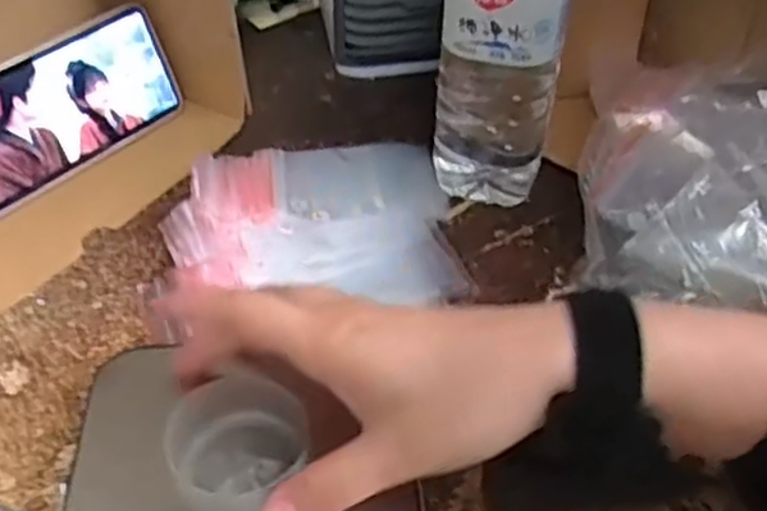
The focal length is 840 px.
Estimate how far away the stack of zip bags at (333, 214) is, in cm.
48.1
